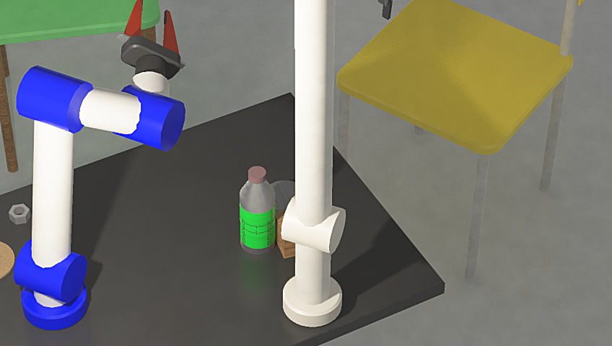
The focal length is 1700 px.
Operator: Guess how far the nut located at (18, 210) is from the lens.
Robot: 3.00 m.
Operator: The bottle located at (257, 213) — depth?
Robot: 2.87 m.
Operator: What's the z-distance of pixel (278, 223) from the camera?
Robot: 2.91 m.
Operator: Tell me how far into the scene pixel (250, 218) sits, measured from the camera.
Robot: 2.88 m.
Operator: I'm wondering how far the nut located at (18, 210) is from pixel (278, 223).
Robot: 0.47 m.
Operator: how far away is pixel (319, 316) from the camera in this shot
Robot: 2.80 m.
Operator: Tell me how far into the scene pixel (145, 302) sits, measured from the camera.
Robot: 2.86 m.
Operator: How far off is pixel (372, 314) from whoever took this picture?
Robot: 2.85 m.
